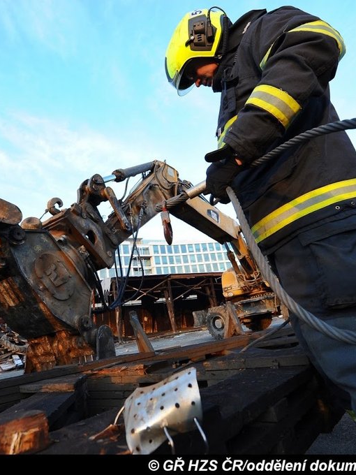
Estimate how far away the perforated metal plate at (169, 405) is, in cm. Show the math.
Opposite edges: (123, 420), (201, 404)
True span ≈ 22.4 cm
Span in pixels = √((201 - 123)² + (420 - 404)²) = 80 px
Focal length ≈ 310 px
Distance = focal length · true span / span in pixels = 310 · 22.4 / 80 = 86.8 cm
